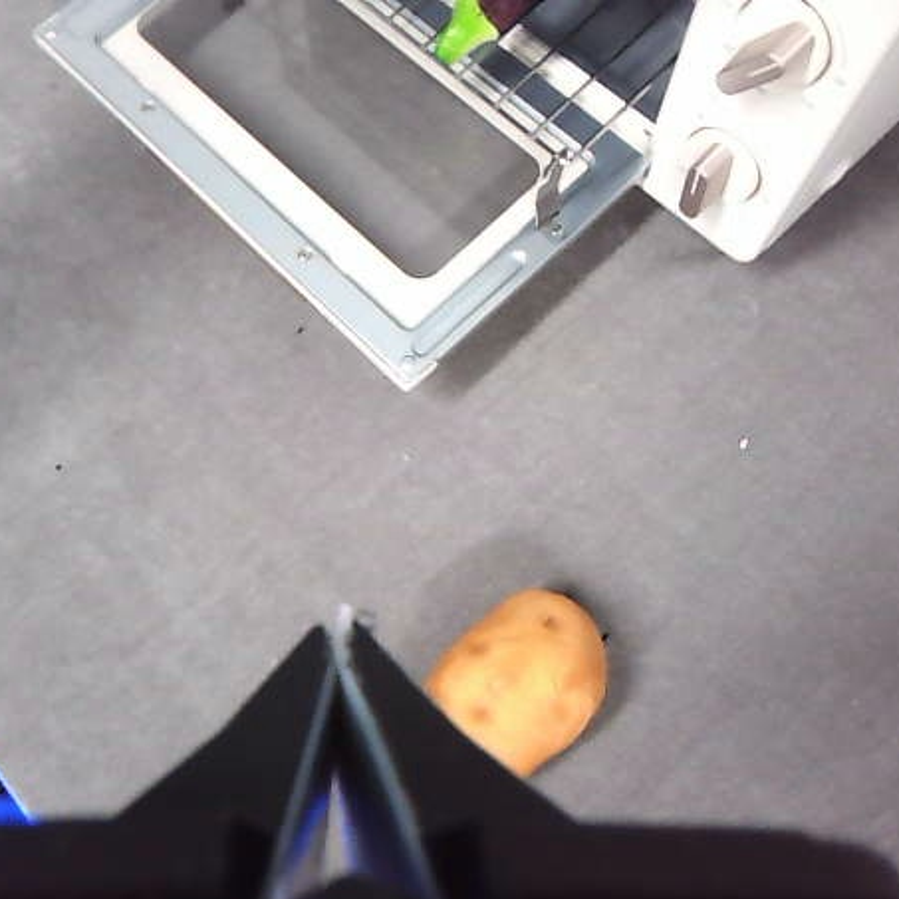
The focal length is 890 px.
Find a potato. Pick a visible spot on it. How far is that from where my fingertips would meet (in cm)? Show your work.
Where the fingertips would meet: at (340, 645), depth ~ 13.4 cm
Potato: at (518, 679), depth ~ 36.0 cm
Ahead = object depth - fingertip depth = 36.0 - 13.4 = 22.6 cm
Right of the fingertips ~ 7.2 cm
Down from the fingertips ~ 5.8 cm
Distance = sqrt(ahead**2 + right**2 + down**2) = sqrt(22.6**2 + 7.2**2 + 5.8**2) = 24.4 cm
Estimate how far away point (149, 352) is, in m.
0.480
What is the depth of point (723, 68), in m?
0.322
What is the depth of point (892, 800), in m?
0.385
